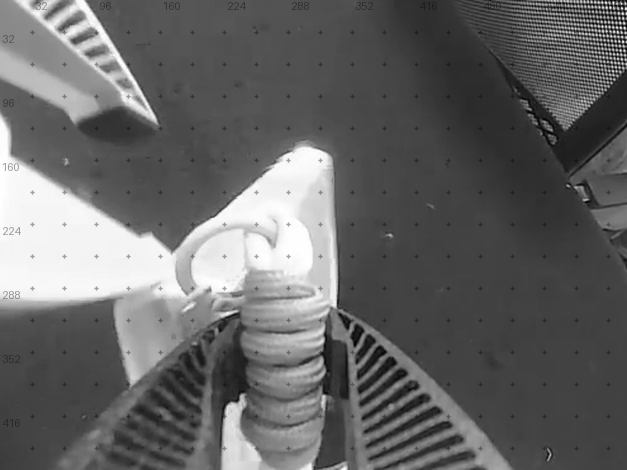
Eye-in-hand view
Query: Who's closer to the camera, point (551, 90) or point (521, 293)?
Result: point (521, 293)
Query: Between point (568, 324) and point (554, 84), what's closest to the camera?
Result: point (568, 324)
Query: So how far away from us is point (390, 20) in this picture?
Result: about 19.1 inches
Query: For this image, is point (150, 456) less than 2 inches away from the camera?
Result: no
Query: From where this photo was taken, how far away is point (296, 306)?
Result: about 4.2 inches
